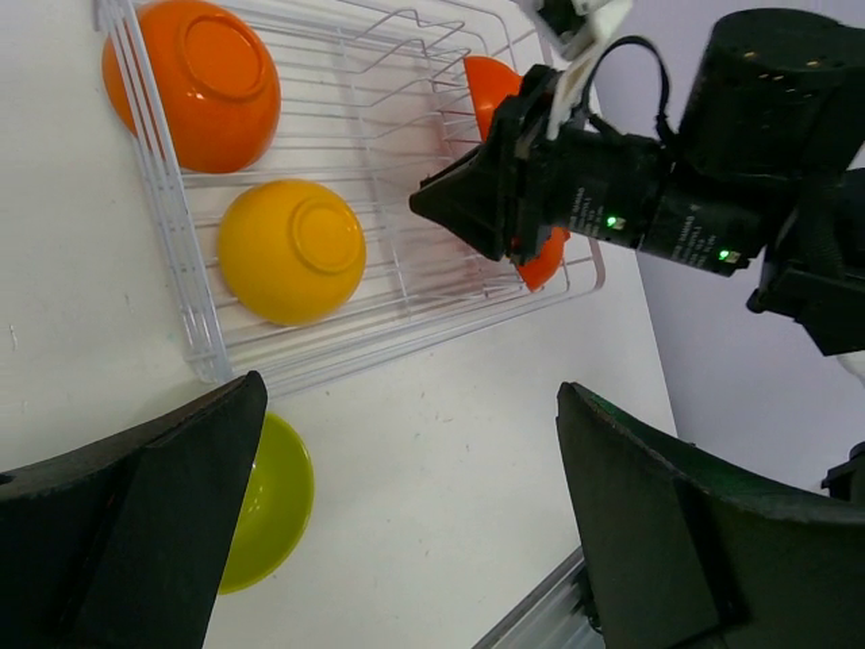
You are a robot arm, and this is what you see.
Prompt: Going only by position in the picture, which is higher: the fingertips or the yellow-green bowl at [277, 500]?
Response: the fingertips

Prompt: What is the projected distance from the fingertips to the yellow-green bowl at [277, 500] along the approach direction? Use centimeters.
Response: 6.1

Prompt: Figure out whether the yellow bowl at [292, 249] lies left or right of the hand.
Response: left

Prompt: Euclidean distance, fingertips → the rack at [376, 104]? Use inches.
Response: 17.3

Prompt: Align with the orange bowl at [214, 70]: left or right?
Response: left

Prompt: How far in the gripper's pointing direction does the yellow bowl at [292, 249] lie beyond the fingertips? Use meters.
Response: 0.183

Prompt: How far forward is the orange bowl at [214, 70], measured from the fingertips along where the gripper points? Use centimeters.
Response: 25.4

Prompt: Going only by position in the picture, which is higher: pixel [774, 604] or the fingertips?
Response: the fingertips

